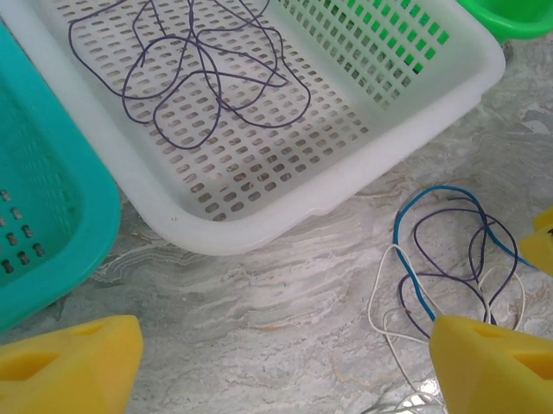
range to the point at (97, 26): 0.290 m
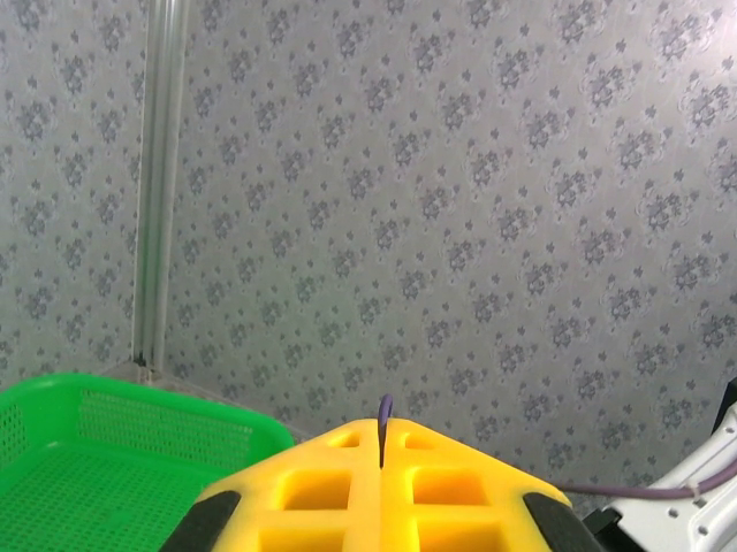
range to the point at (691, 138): 0.542 m
